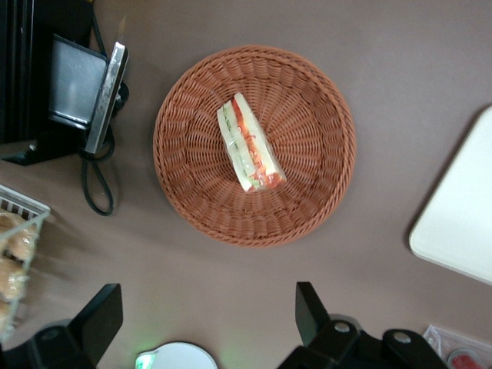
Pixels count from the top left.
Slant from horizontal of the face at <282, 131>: 6°
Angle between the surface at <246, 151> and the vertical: 45°
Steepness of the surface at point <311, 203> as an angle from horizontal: 62°
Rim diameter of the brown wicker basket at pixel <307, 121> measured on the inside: 27.3cm
